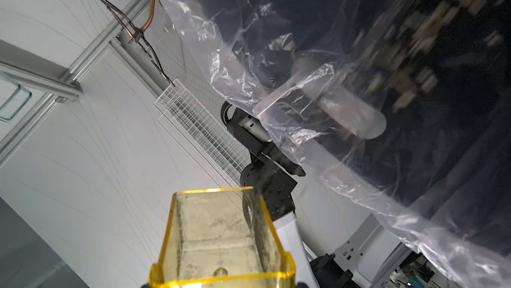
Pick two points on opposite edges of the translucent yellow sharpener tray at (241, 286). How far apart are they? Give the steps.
Actual span ≈ 4.6 cm
Edge pixels: (149, 280), (294, 265)
Span in the image = √((294 - 149)² + (280 - 265)²) = 146 px
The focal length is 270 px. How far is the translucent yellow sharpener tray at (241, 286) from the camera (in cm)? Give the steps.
Distance = focal length · actual span / span in the image = 270 · 4.6 / 146 = 8.5 cm
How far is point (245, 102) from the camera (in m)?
0.226
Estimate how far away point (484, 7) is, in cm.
17.0
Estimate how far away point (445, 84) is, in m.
0.169
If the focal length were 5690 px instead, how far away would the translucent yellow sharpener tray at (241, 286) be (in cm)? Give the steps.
Distance = focal length · actual span / span in the image = 5690 · 4.6 / 146 = 179.3 cm
